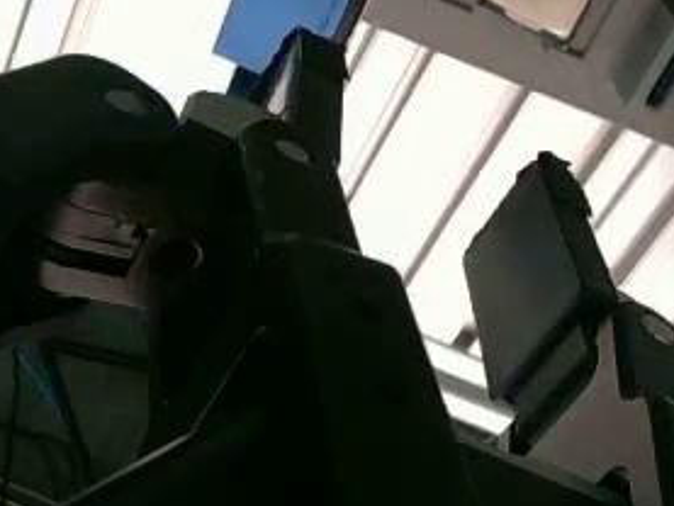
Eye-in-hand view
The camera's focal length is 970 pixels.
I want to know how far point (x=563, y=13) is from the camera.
325 mm
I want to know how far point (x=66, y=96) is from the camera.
106 mm
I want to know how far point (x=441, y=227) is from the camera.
399 mm
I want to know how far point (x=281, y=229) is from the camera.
103 mm
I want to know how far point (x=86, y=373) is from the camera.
1452 mm
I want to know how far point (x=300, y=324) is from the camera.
87 mm
